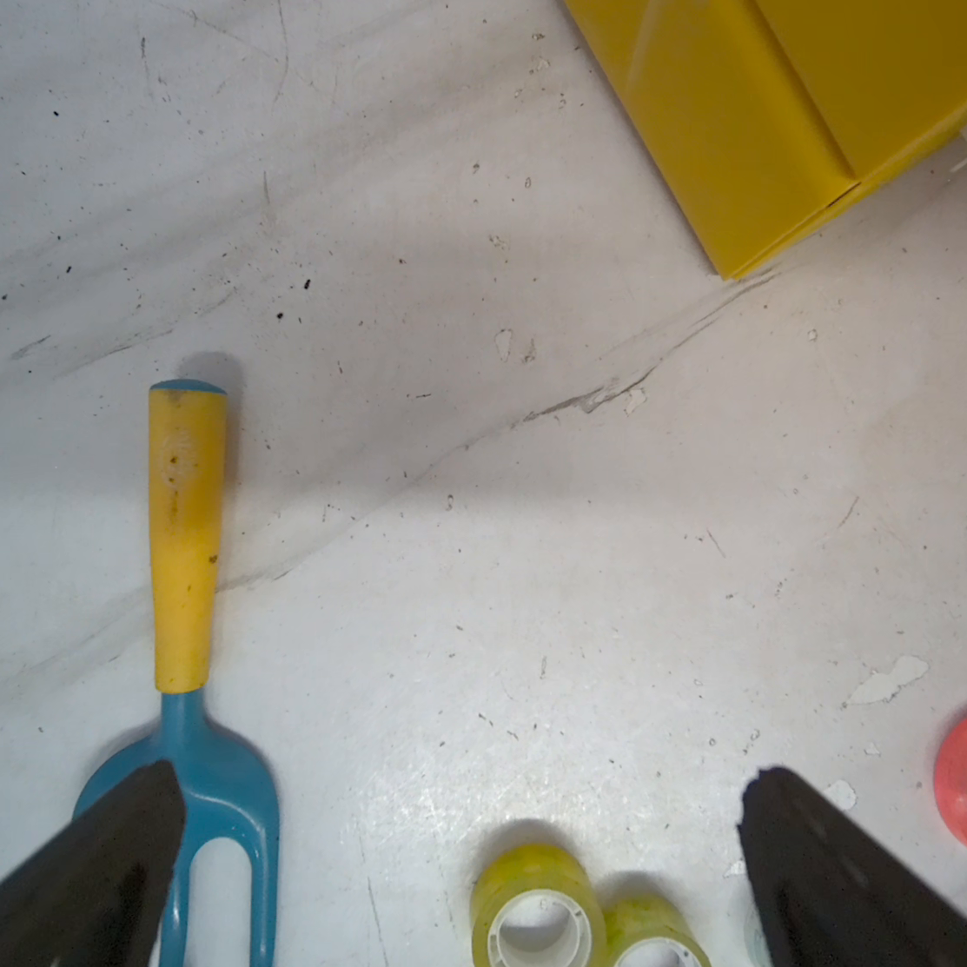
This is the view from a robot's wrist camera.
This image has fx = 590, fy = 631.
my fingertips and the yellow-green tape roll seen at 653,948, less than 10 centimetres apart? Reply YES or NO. NO
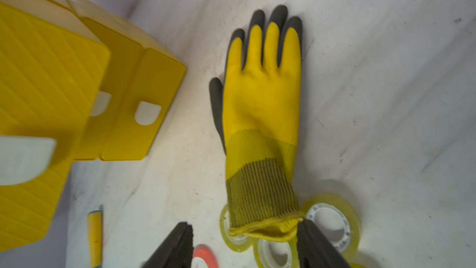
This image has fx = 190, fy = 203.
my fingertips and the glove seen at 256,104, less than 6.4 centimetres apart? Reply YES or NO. NO
